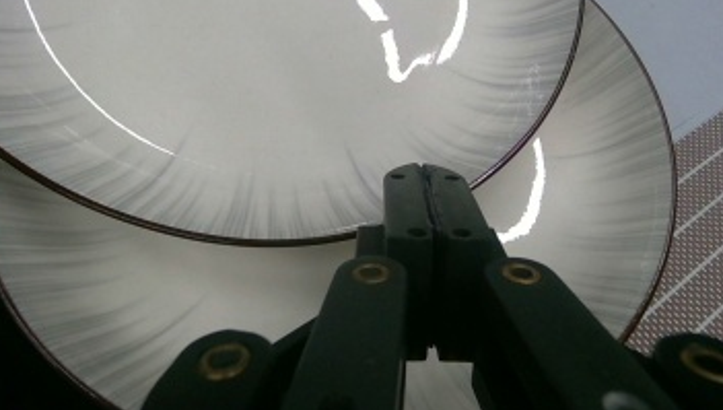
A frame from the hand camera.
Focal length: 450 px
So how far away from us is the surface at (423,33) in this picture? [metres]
about 0.189 metres
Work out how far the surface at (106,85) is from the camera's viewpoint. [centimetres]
about 17.0 centimetres
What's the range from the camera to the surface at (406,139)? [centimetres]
about 16.9 centimetres
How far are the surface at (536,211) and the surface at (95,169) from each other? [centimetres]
about 14.1 centimetres
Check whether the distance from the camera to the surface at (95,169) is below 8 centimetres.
no
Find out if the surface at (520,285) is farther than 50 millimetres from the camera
yes
